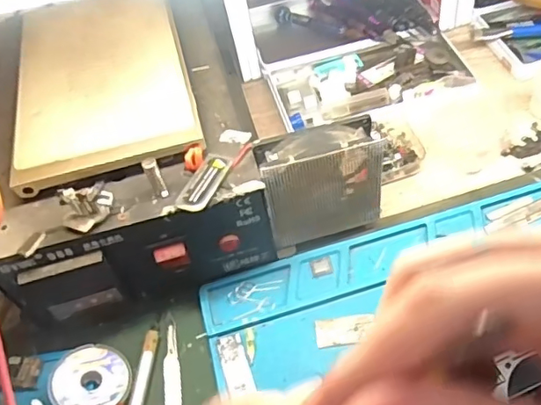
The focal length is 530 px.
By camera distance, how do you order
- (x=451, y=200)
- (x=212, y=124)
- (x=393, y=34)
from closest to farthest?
(x=212, y=124)
(x=451, y=200)
(x=393, y=34)

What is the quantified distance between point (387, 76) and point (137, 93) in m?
0.237

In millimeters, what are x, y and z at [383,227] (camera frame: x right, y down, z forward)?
(85, 19, 388)

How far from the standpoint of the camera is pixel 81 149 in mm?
329

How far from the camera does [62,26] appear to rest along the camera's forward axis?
1.361 ft

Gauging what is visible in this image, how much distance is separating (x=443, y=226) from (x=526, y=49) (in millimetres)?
237

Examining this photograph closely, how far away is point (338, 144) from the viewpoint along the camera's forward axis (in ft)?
1.072

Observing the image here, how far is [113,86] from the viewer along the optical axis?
36.9 cm

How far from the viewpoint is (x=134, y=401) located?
12.98 inches

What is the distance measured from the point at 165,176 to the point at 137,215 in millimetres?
29

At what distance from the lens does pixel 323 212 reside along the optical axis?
0.360 metres

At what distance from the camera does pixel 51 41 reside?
1.324 feet

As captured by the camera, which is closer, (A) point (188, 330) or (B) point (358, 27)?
(A) point (188, 330)

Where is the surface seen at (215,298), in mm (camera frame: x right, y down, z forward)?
(-35, 66, 368)

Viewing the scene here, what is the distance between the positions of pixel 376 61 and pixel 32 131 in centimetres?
30.9

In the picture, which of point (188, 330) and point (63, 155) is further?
point (188, 330)

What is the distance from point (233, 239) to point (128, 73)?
0.137 meters

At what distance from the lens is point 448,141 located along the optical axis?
1.381ft

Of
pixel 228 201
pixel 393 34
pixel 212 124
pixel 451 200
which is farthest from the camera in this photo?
pixel 393 34

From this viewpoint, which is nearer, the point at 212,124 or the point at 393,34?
the point at 212,124

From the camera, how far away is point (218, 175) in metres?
0.323

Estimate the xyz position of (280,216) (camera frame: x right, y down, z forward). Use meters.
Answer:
(0.008, 0.009, 0.353)

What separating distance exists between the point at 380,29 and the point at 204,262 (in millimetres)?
292
